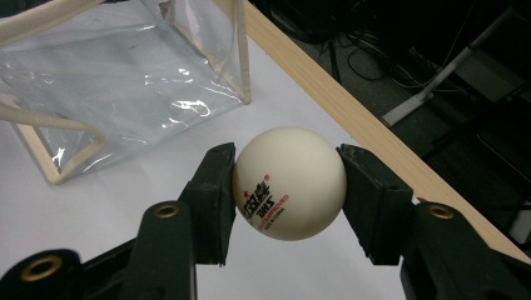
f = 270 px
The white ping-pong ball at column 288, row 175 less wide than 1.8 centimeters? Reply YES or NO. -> NO
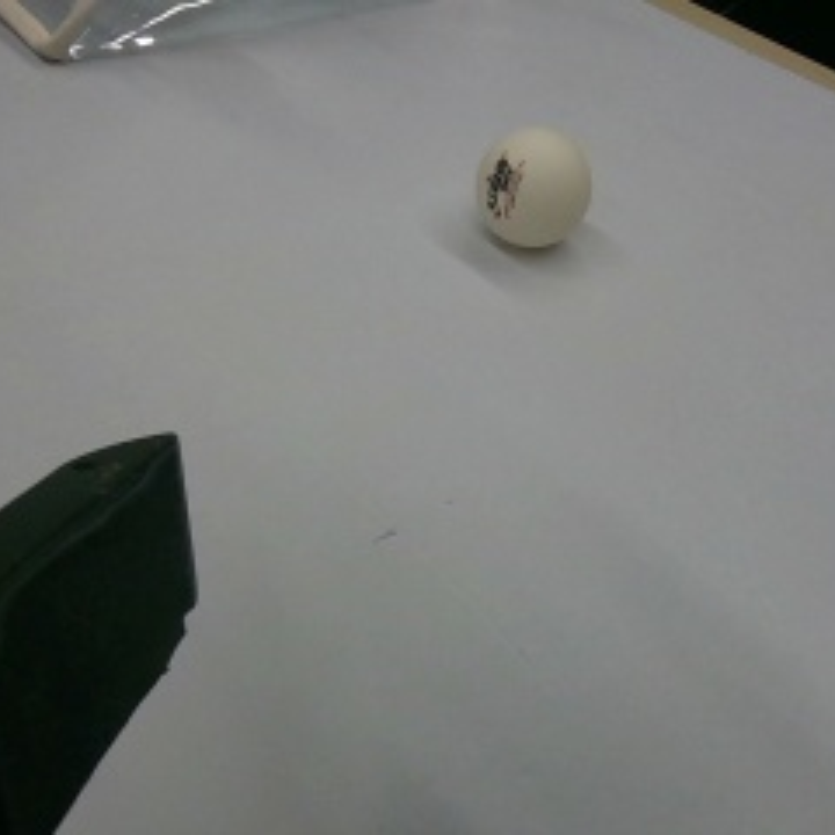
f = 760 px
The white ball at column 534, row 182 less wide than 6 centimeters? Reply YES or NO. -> YES
